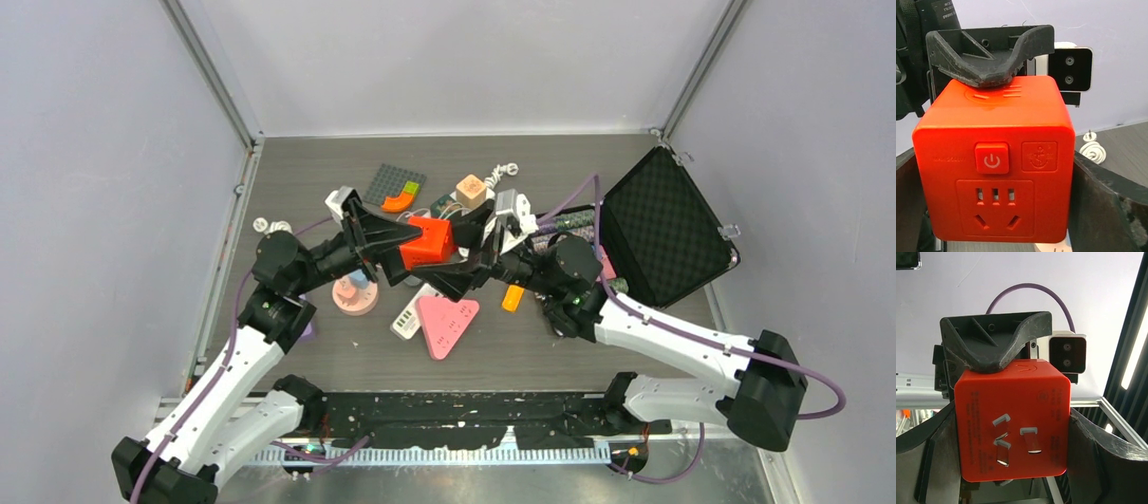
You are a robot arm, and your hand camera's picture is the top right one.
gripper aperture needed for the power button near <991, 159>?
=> 1.2 cm.
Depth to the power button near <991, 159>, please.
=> 9.6 cm.
